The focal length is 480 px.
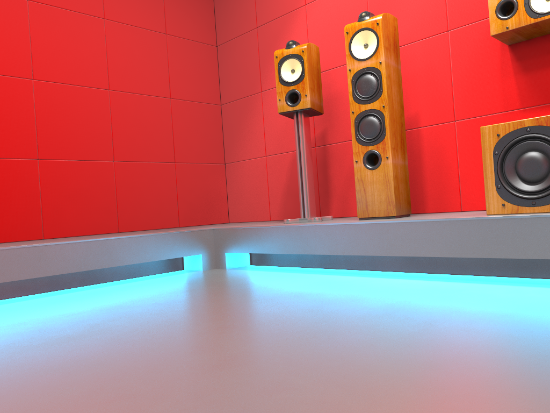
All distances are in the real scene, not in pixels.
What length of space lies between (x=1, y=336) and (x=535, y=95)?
8.15ft

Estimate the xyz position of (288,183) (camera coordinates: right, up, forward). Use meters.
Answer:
(0.10, 0.17, 3.53)

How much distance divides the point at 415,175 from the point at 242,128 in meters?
1.58

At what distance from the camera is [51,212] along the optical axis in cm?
301

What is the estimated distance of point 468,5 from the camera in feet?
8.36

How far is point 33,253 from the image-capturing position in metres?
2.17

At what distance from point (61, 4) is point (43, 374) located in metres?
2.81

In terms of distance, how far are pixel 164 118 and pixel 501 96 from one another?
234 centimetres

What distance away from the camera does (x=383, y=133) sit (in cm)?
233

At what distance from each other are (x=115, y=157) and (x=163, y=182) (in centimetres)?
41

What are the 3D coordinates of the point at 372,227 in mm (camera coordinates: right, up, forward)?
(431, -94, 2104)

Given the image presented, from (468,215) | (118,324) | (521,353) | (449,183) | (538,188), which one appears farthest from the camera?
(449,183)

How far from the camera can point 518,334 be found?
1.12 m

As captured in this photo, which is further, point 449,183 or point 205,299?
point 449,183

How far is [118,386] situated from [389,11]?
2.66 metres

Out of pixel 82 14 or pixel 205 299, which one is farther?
pixel 82 14

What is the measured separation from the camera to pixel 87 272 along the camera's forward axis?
2.55 meters

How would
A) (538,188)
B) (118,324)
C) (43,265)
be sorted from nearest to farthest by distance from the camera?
(118,324) → (538,188) → (43,265)

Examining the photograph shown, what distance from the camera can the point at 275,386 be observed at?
2.94ft

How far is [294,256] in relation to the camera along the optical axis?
2.71 metres

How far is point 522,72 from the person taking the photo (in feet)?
7.79

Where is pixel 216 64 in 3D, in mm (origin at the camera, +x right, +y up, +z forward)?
(-497, 1201, 4025)

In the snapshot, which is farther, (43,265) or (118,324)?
(43,265)
